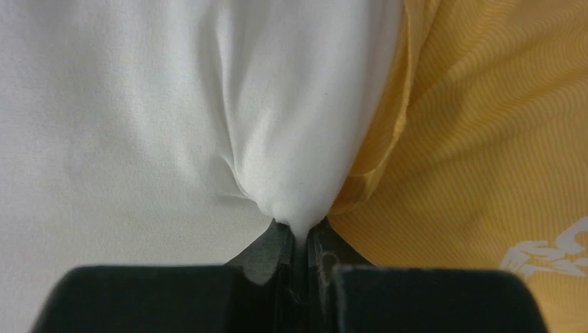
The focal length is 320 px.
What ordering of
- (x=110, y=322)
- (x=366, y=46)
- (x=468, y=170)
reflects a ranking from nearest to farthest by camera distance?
(x=110, y=322)
(x=366, y=46)
(x=468, y=170)

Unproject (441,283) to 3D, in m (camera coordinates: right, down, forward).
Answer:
(0.015, 0.012, 0.032)

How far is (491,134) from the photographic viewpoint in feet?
0.43

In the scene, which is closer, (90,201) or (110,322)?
(110,322)

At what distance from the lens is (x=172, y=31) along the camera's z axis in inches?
5.33

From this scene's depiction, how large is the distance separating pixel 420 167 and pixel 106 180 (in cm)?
14.2

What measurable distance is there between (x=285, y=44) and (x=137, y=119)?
0.07m

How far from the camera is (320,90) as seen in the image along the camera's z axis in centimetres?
12.0

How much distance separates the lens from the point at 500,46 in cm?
12.5

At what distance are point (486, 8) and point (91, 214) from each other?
196 mm

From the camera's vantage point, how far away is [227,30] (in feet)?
0.42

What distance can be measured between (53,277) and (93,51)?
0.11 m

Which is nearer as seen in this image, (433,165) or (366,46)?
(366,46)

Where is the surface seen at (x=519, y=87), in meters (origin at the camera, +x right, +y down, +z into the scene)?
(0.095, -0.033, 0.131)

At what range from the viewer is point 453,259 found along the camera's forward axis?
0.15m

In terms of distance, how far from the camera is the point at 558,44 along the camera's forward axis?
0.13 metres

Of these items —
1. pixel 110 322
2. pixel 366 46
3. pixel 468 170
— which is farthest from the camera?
pixel 468 170

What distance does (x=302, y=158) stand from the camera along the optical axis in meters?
0.12

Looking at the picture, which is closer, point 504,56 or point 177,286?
point 177,286

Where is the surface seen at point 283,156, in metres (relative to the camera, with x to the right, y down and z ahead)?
(-0.004, -0.004, 0.121)

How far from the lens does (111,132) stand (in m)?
0.15

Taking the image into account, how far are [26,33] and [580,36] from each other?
0.23 metres
